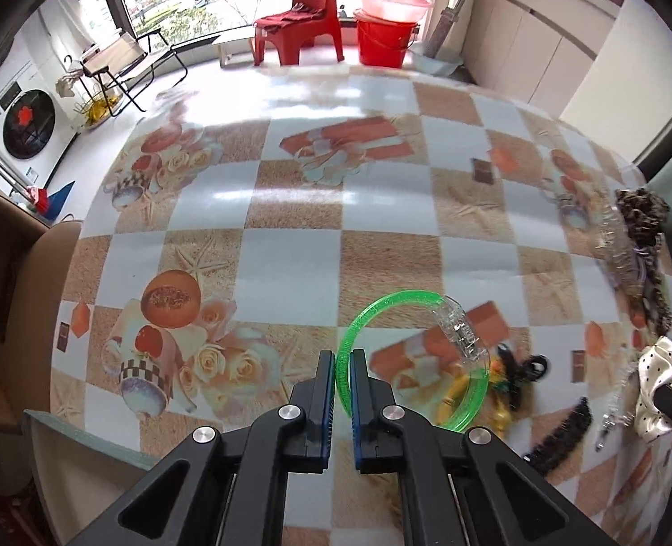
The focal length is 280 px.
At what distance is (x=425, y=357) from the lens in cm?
15.0

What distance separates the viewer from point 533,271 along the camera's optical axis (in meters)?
0.170

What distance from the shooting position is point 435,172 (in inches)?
7.75

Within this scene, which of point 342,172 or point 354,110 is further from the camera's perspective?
point 354,110

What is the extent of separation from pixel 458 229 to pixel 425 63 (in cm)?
153.9

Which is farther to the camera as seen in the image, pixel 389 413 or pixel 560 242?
pixel 560 242

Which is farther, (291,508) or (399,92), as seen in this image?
(399,92)

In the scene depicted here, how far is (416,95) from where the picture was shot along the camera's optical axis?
227mm

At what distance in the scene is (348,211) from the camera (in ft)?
0.606

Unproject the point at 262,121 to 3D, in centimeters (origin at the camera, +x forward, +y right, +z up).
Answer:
(21.7, -6.7, 13.8)

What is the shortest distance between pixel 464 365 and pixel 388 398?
0.072 metres

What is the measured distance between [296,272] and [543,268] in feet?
0.606

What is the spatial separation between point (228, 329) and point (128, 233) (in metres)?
0.131

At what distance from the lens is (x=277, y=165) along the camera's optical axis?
19.9cm

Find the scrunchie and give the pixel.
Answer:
(657, 381)

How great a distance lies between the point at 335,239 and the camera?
17.8 cm

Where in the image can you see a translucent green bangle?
(399, 298)

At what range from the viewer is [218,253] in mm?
175

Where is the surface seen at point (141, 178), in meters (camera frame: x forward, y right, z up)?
(0.204, -0.183, 0.092)

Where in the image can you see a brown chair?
(8, 294)
